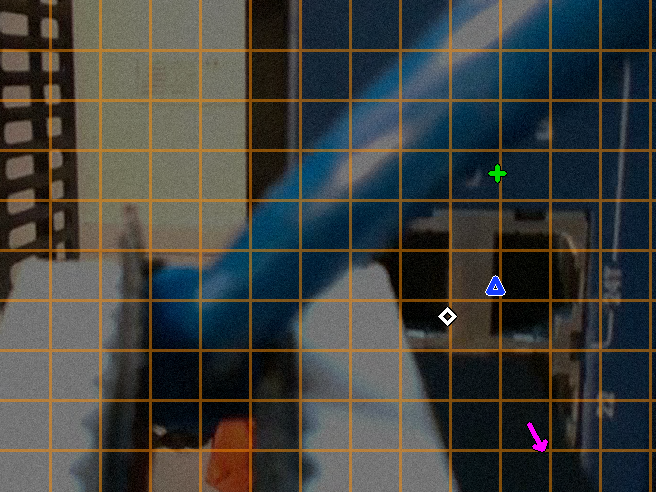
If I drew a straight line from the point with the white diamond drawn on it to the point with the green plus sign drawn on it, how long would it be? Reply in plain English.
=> The Euclidean distance from the point with the white diamond drawn on it to the point with the green plus sign drawn on it measures 1.9 cm.
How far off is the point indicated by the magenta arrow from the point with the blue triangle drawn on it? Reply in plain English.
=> The point with the blue triangle drawn on it and the point indicated by the magenta arrow sit about 6.5 cm from each other.
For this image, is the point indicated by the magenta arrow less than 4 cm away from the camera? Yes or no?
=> no
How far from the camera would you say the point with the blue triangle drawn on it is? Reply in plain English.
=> In camera coordinates, the point with the blue triangle drawn on it has a depth of 14.6 cm.
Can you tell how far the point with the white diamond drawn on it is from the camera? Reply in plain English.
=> The point with the white diamond drawn on it lies at roughly 14.7 cm from the camera.
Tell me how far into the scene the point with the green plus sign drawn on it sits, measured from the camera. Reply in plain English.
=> The camera is separated from the point with the green plus sign drawn on it by 14.0 cm.
